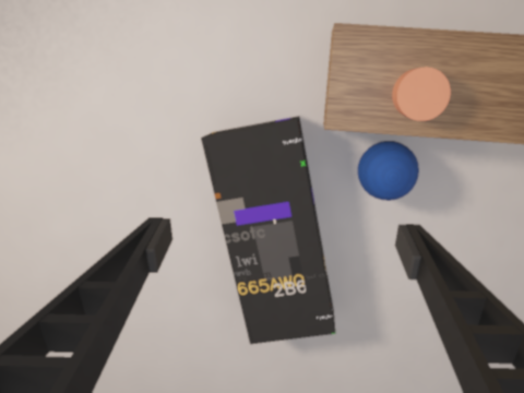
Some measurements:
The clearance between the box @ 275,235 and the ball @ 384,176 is 1.8 inches.
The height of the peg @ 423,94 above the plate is 0.8 inches.
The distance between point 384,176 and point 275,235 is 4.5 inches.
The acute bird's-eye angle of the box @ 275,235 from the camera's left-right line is 78°.
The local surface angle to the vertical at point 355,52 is 90°.
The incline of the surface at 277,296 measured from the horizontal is 0°.
